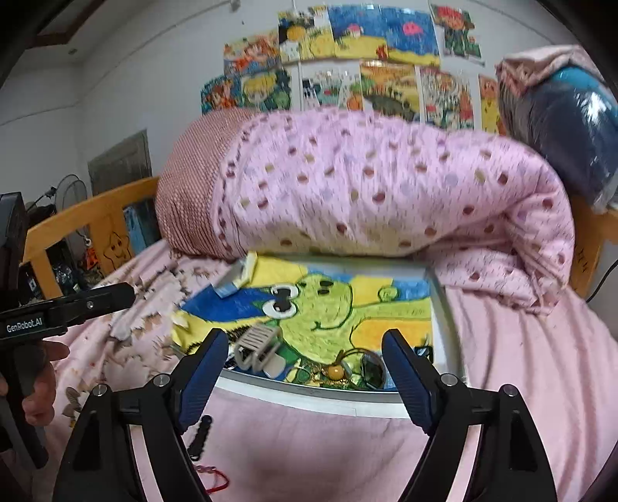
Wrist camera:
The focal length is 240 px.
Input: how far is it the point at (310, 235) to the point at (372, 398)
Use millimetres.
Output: approx. 258 mm
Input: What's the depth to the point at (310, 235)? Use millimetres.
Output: approx. 377 mm
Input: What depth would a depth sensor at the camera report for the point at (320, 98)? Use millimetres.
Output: approx. 857 mm
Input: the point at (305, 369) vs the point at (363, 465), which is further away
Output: the point at (305, 369)
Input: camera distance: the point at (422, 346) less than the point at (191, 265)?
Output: yep
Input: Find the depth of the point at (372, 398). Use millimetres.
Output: approx. 202 mm
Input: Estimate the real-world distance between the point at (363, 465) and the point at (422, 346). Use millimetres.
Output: approx. 140 mm
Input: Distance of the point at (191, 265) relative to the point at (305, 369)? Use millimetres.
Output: approx. 393 mm
